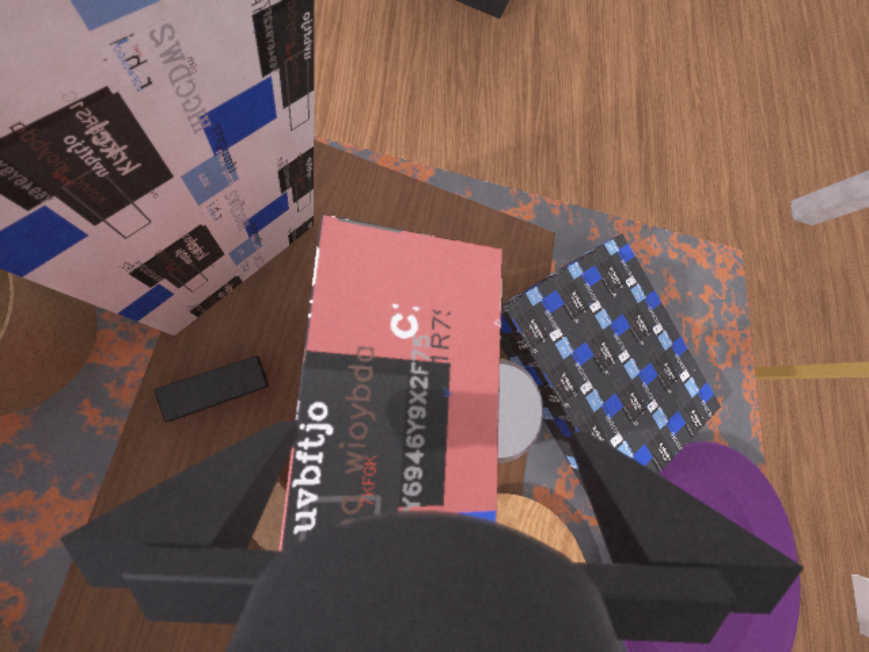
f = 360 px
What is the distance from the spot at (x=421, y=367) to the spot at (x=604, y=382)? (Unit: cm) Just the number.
27.3

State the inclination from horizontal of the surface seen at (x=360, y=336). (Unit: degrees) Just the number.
0

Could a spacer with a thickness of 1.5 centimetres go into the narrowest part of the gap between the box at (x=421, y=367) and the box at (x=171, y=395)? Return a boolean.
true

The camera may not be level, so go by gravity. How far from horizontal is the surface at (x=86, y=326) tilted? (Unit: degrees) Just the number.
85

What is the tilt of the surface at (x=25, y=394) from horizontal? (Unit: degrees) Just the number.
85

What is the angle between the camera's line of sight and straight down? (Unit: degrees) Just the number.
21

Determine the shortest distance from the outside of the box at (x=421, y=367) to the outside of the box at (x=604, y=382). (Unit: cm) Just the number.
8.3

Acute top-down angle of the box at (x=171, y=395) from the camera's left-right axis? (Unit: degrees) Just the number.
22

